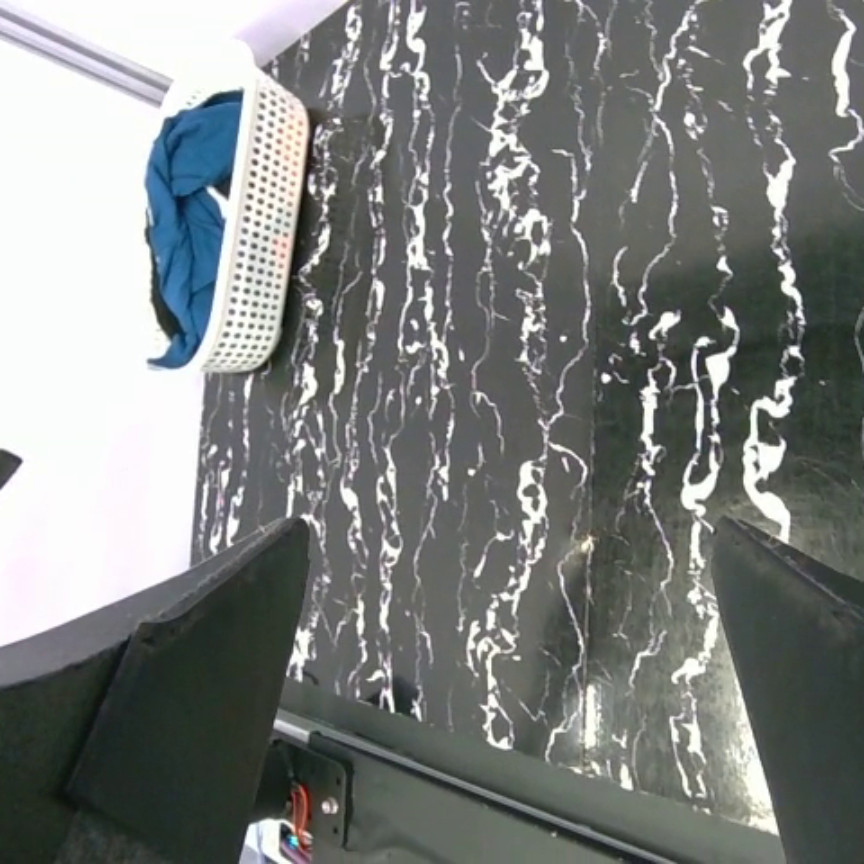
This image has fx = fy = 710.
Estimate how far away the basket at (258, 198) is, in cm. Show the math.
Real size ≈ 33.2 cm
Opposite edges: (230, 48), (255, 367)
Apparent size = √((255 - 230)² + (367 - 48)²) = 320 px
Distance from the camera = focal length · real size / apparent size = 710 · 33.2 / 320 = 73.7 cm
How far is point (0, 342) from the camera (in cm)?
75.5
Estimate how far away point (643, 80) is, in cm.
47.6
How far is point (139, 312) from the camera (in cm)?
83.4
